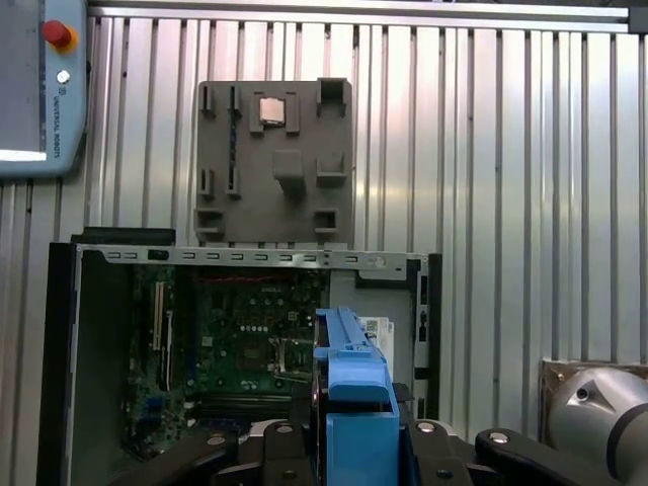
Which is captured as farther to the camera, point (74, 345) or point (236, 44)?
point (236, 44)

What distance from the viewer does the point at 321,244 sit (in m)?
0.54

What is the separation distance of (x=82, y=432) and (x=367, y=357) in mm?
383

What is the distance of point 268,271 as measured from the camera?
519 mm

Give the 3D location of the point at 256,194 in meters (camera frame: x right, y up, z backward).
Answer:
(-0.086, 0.070, -0.534)

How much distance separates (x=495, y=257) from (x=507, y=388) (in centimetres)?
17.6

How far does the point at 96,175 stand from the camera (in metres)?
0.54

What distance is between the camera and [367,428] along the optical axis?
11.3 centimetres

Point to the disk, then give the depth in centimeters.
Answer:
(354, 395), 11.6 centimeters

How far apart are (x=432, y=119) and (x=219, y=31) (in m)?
0.32

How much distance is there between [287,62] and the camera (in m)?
0.56

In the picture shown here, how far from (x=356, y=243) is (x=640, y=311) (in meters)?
0.40

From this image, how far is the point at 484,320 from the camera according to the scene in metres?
0.54

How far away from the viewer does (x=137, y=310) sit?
515mm

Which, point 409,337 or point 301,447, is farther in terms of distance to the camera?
point 409,337

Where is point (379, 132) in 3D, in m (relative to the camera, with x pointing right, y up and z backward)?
(0.079, 0.158, -0.551)

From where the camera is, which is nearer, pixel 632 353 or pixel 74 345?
pixel 74 345

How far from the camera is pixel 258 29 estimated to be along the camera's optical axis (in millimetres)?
557
